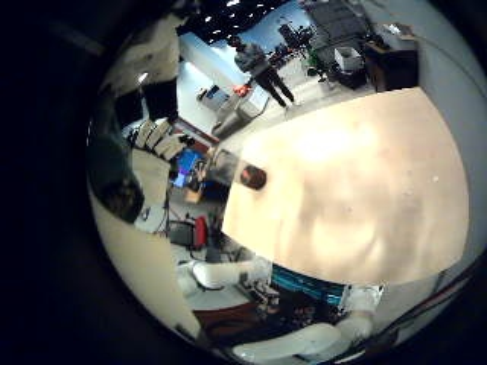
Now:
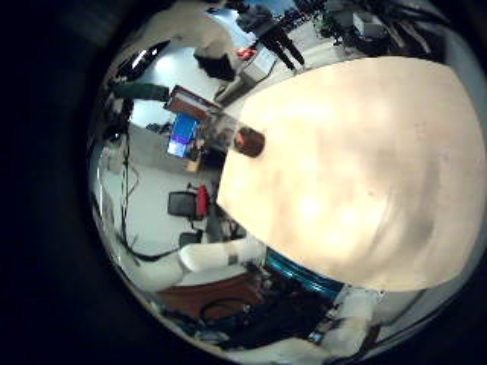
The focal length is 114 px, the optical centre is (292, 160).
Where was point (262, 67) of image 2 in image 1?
[256, 104]
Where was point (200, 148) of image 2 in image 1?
[201, 180]
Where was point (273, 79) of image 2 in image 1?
[267, 116]
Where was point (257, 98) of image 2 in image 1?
[259, 137]
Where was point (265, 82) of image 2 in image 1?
[260, 119]
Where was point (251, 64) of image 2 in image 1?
[247, 101]
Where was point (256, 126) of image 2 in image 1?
[258, 164]
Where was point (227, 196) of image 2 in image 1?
[233, 224]
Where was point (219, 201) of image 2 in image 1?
[224, 229]
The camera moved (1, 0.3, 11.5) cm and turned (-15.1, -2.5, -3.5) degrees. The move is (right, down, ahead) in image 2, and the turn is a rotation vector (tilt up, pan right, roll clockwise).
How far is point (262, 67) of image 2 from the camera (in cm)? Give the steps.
Same point in image 1: (256, 104)
Lens distortion: too large to triangulate
Estimated depth ≈ 205.8 cm
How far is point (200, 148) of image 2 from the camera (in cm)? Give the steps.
Same point in image 1: (201, 180)
Lens distortion: too large to triangulate
Estimated depth ≈ 103.3 cm
